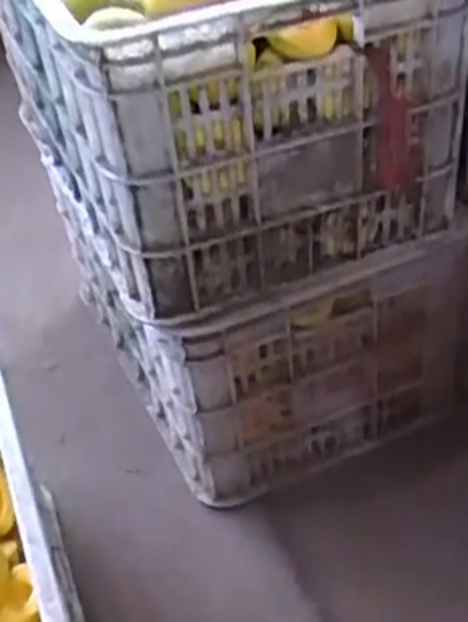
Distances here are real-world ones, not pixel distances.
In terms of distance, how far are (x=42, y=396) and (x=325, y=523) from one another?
16.31 inches

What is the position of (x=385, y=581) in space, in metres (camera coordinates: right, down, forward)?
(0.161, 0.287, 0.968)

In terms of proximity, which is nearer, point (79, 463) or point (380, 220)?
point (380, 220)

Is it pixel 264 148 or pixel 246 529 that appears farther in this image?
pixel 246 529

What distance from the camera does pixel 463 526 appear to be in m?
1.02

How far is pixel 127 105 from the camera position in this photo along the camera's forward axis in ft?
2.54

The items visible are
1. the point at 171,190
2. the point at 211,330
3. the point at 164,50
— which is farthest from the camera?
the point at 211,330

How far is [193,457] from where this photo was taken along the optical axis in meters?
1.06

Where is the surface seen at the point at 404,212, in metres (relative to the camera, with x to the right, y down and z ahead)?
(0.166, -0.093, 0.929)

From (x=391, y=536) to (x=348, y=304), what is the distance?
270 mm

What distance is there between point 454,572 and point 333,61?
1.744ft

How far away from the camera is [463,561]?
98.5 centimetres

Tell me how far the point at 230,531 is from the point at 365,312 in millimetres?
292

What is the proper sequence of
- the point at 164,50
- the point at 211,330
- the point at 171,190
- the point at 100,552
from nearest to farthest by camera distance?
1. the point at 164,50
2. the point at 171,190
3. the point at 211,330
4. the point at 100,552

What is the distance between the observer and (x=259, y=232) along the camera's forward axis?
0.88m

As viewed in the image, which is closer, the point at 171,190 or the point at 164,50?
the point at 164,50

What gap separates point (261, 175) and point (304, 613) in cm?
44.5

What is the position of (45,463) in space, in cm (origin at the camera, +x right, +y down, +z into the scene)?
(-22.4, 18.2, 111.9)

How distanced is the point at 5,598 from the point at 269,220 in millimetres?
427

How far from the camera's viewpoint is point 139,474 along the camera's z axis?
114.5cm

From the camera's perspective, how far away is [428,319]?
104.0cm

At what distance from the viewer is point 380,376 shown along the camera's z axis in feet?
3.48

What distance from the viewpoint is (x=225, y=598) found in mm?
973
